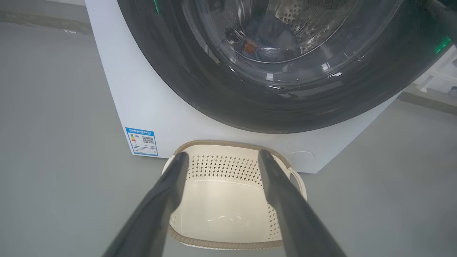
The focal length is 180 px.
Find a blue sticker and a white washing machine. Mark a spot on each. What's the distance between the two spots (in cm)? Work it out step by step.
Blue sticker: at (141, 137), depth ≈ 43.5 cm
White washing machine: at (272, 74), depth ≈ 31.5 cm
Difference in the image plane ≈ 32.1 cm
Depth difference = 43.5 − 31.5 = 12.0 cm
Total distance = √(difference in the image plane² + depth difference²) = √(32.1² + 12.0²) = 34.3 cm
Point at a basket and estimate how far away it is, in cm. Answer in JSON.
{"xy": [224, 218], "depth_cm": 43.5}
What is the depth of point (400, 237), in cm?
48.1
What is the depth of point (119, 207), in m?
0.397
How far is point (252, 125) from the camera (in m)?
0.350
